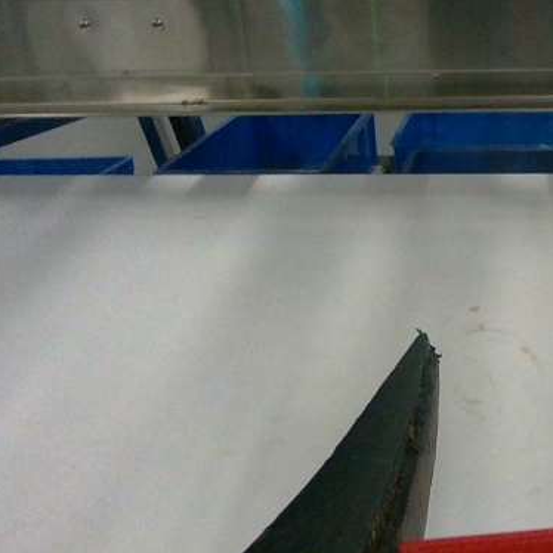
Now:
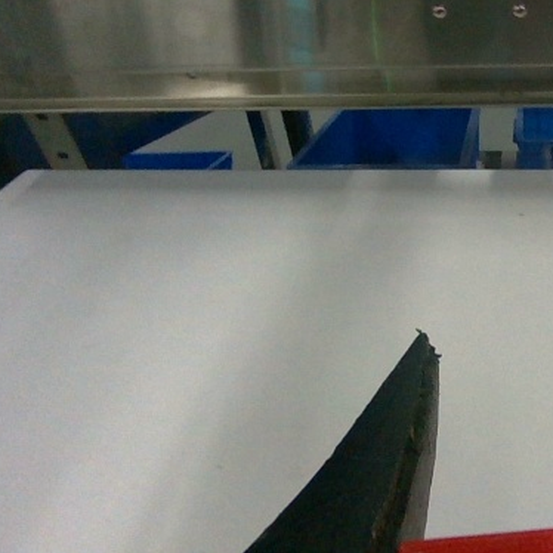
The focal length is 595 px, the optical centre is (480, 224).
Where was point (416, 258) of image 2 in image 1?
[72, 257]
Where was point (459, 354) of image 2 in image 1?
[44, 348]
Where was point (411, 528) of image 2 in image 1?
on the gripper
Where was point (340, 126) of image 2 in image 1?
[233, 131]
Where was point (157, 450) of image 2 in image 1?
out of view
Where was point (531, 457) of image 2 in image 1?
[35, 444]
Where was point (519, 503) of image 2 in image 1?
out of view
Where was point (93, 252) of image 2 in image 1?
out of view
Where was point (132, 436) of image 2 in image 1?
out of view
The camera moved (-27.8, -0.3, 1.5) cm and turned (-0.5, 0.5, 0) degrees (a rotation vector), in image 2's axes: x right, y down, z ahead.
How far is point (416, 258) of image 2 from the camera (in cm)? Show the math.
Match in image 1: (72, 257)
Lens distortion: small
With the camera's turn undone = (72, 257) rotated by (0.5, -0.5, 0) degrees = (65, 252)
Shift in x = 65 - 416 = -351 px
Pixels from centre = 65 - 480 = -415 px
Depth = (focal length * move right - pixels from centre * move ahead) / shift = (595 * (-27.8) - (-415) * 1.5) / (-351) = (-16541 - (-622.5)) / (-351) = -15918.5 / (-351) = 45.4 cm
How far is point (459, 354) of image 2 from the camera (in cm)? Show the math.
Match in image 1: (44, 348)
Lens distortion: small
With the camera's turn undone = (44, 348) rotated by (0.5, -0.5, 0) degrees = (37, 343)
Shift in x = 37 - 459 = -422 px
Pixels from centre = 37 - 480 = -443 px
Depth = (focal length * move right - pixels from centre * move ahead) / shift = (595 * (-27.8) - (-443) * 1.5) / (-422) = (-16541 - (-664.5)) / (-422) = -15876.5 / (-422) = 37.6 cm
